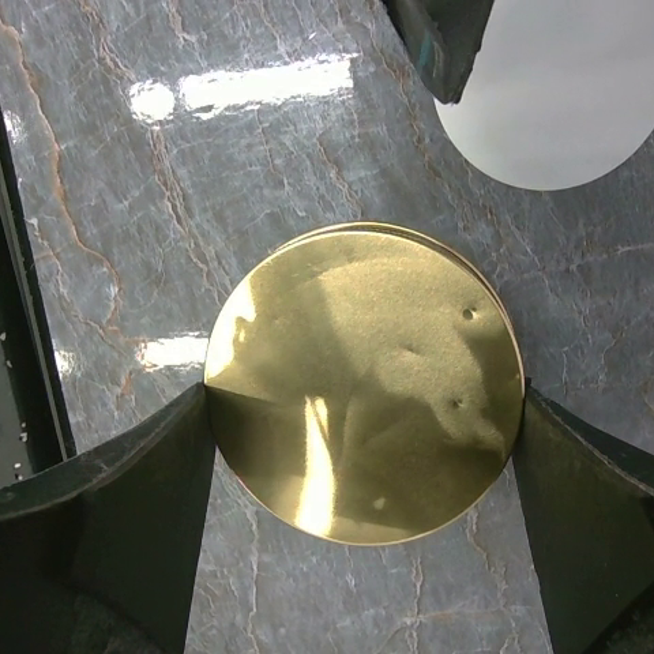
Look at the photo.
Query: The white disc: nearer than 9 cm to the end effector's fingertips? (yes/no)
Result: No.
Query: How far is the shiny gold metal lid seen at column 365, row 380 from where the fingertips are?
Result: 1.9 cm.
